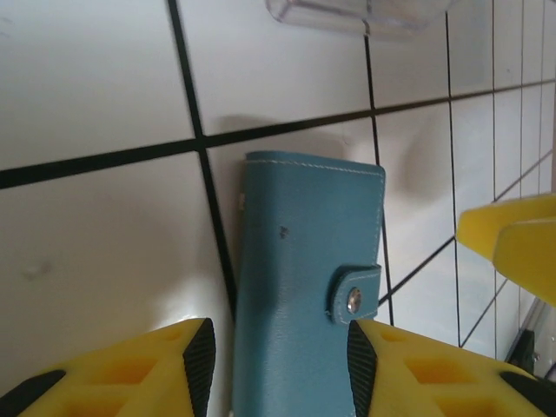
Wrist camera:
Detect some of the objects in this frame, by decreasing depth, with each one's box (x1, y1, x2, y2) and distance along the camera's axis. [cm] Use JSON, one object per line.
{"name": "blue leather wallet", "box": [233, 151, 385, 417], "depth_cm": 11.4}
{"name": "yellow plastic object", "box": [456, 195, 556, 306], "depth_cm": 10.0}

